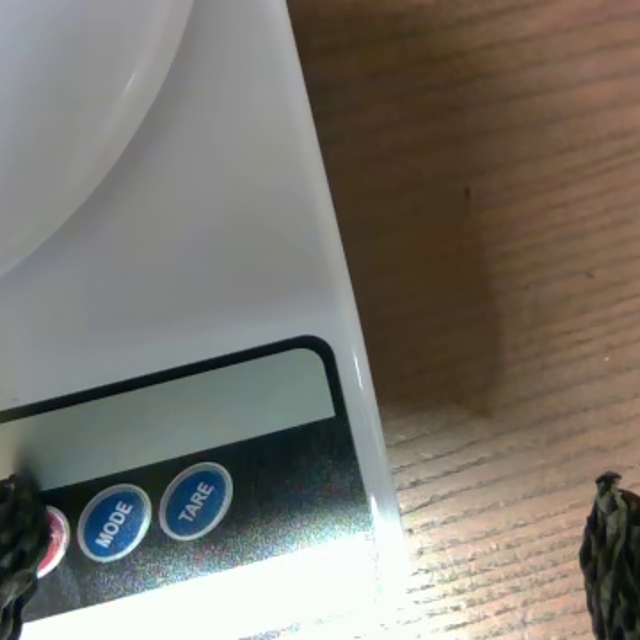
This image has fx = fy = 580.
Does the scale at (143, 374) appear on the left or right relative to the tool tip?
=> left
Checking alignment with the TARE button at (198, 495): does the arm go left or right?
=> left
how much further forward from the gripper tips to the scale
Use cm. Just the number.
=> 0.8
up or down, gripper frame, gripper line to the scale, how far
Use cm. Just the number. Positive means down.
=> -2.4
